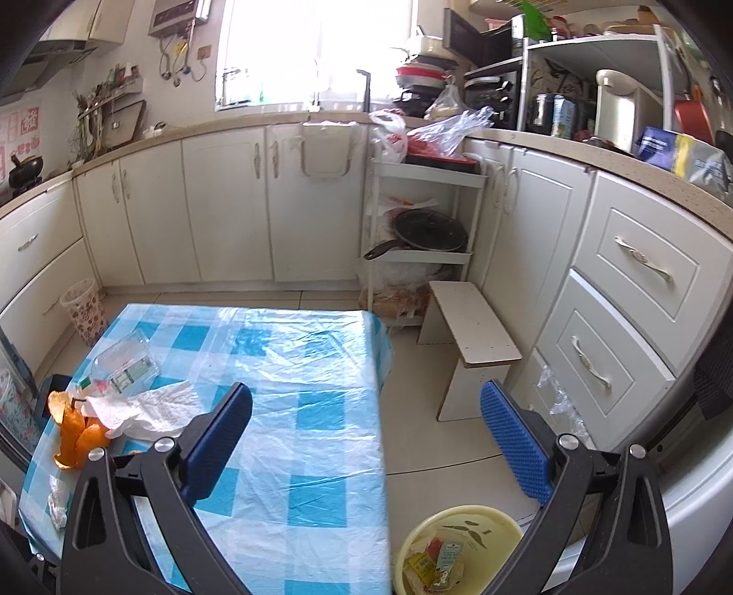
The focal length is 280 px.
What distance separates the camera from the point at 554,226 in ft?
1.71

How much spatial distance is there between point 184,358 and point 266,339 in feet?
0.44

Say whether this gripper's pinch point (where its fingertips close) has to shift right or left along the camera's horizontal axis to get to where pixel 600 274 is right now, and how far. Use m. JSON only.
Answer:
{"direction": "right", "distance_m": 0.438}

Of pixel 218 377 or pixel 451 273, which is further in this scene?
pixel 451 273

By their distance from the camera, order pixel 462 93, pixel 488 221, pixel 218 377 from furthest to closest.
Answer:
pixel 462 93
pixel 488 221
pixel 218 377

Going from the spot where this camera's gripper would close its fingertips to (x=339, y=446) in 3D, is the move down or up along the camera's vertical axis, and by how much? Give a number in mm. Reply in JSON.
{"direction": "down", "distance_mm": 111}

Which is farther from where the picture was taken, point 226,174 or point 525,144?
point 226,174

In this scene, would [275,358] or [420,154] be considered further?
[420,154]

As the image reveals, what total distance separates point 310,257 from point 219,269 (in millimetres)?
428

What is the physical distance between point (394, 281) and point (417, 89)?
93.0 centimetres

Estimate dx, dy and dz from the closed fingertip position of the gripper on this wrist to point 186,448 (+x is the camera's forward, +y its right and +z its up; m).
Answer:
(-0.065, -0.055, -0.006)

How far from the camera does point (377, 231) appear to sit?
1.02m

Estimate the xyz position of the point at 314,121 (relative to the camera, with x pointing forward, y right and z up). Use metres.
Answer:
(0.820, -0.183, 0.651)

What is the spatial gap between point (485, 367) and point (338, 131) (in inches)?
31.53

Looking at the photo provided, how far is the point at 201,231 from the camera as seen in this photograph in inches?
40.05

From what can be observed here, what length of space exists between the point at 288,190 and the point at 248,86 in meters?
0.90

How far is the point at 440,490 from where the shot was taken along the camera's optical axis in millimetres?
590

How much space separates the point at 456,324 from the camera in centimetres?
73.4

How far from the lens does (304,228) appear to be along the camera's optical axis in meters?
1.06

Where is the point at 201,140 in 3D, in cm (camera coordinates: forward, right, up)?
(80.2, -63.1, 64.0)

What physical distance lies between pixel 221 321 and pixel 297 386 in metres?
0.19

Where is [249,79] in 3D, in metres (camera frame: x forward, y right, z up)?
(1.097, -0.658, 1.284)

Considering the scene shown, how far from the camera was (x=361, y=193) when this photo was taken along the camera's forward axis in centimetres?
100.1

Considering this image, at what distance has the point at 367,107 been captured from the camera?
1.15 metres

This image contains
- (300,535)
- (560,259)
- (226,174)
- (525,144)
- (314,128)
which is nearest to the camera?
(300,535)

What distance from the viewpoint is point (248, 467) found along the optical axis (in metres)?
0.24

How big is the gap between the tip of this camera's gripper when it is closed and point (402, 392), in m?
0.77
